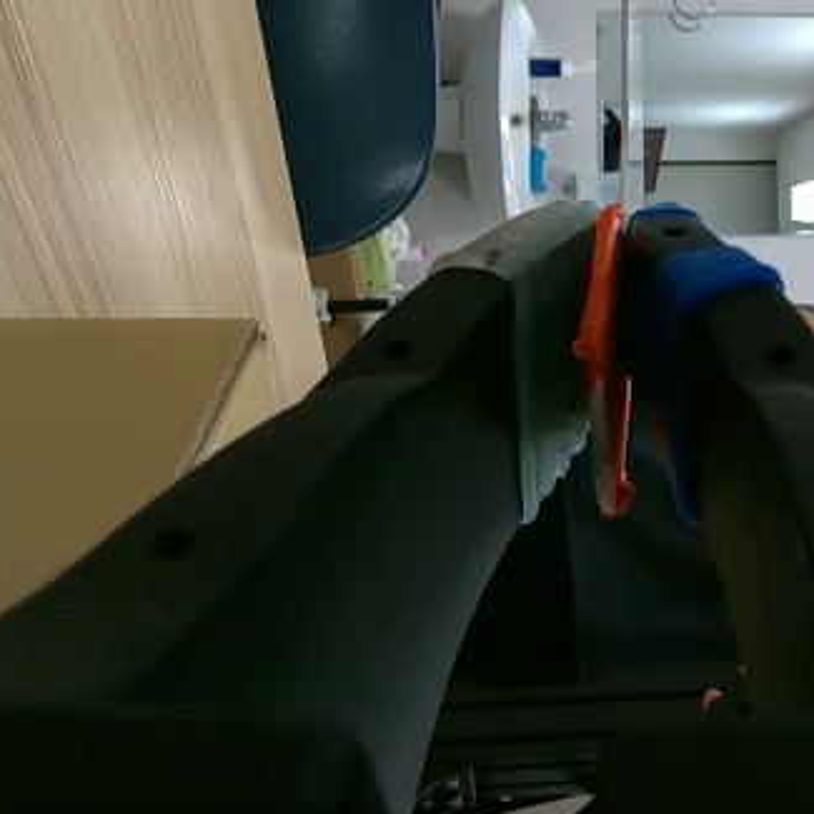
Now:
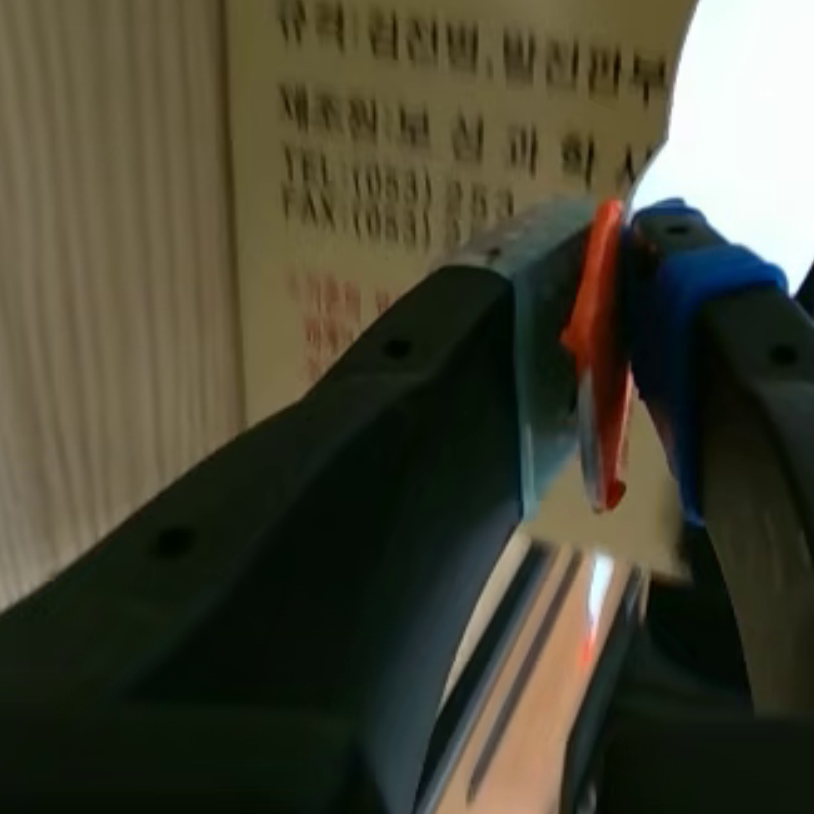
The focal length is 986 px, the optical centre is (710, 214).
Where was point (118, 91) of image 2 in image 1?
out of view
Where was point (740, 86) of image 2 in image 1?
out of view
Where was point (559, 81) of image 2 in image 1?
out of view
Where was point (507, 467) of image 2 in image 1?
on the gripper
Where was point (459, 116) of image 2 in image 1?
out of view
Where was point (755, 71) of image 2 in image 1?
out of view
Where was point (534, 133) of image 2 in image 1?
out of view
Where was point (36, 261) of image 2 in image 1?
out of view
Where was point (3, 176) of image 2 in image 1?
out of view
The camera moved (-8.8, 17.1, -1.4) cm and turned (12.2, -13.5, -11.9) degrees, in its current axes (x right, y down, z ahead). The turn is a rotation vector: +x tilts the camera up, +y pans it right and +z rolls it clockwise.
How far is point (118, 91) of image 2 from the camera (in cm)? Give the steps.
Same point in image 1: out of view, so can't triangulate
Depth by eye ≈ 15.6 cm
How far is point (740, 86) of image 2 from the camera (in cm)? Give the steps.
Same point in image 1: out of view, so can't triangulate
Depth by eye ≈ 15.0 cm
